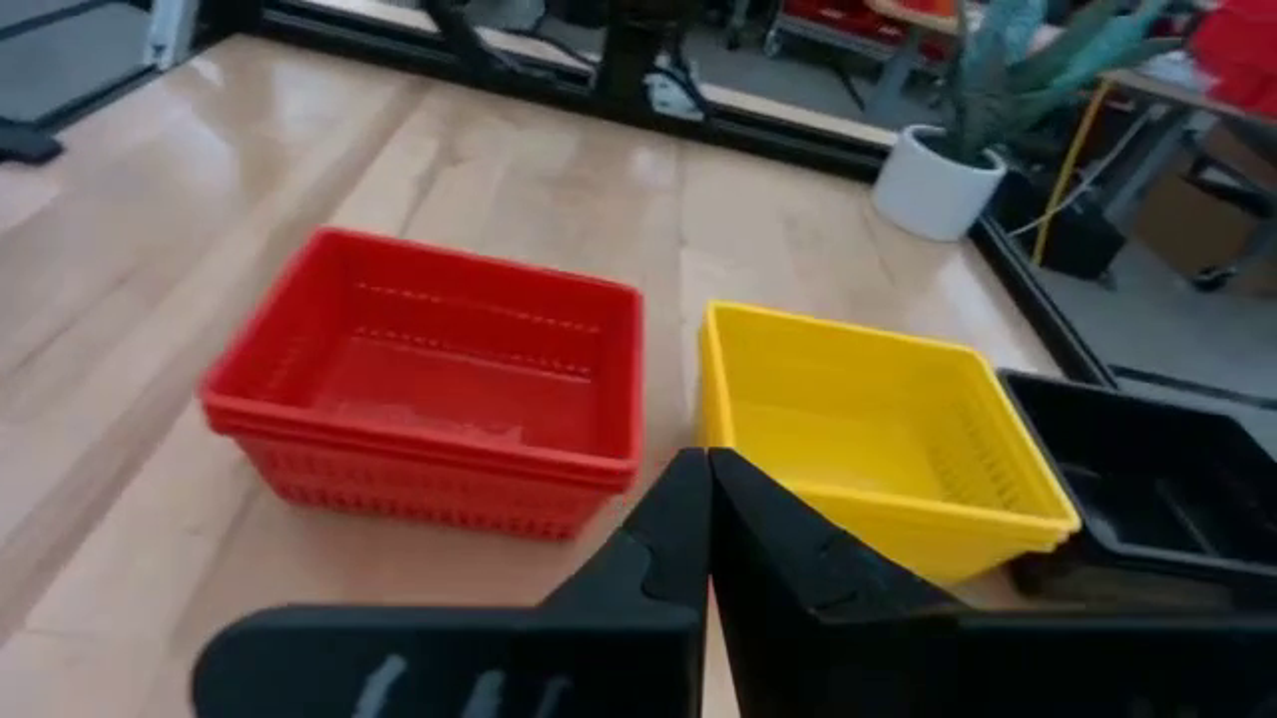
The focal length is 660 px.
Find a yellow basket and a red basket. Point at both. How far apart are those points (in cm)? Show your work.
Yellow basket: at (866, 411), depth ≈ 34.8 cm
Red basket: at (424, 389), depth ≈ 31.3 cm
Difference in the image plane ≈ 22.4 cm
Depth difference = 34.8 − 31.3 = 3.5 cm
Total distance = √(difference in the image plane² + depth difference²) = √(22.4² + 3.5²) = 22.7 cm
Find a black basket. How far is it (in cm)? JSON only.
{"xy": [1164, 469], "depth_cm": 37.4}
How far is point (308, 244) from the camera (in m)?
0.278
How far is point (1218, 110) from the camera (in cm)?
204.3
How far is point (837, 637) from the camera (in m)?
0.053
